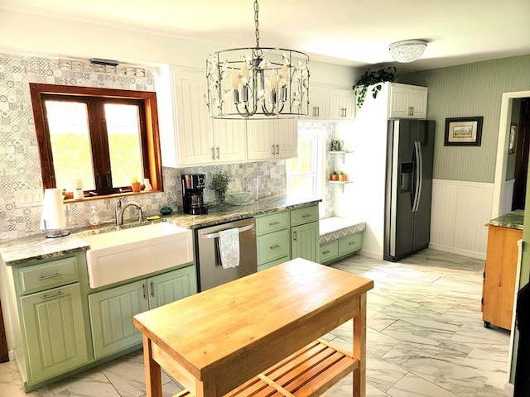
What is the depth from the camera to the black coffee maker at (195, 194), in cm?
338.9
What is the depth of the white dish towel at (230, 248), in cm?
319.3
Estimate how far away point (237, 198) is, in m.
3.80
